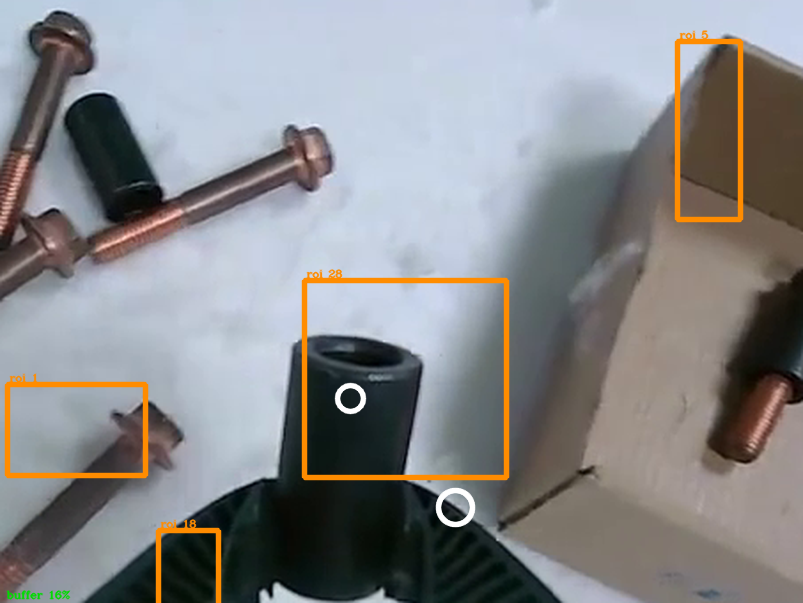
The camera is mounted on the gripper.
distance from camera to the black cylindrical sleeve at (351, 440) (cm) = 11.1
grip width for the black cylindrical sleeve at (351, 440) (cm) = 1.8
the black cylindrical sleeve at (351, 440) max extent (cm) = 4.0
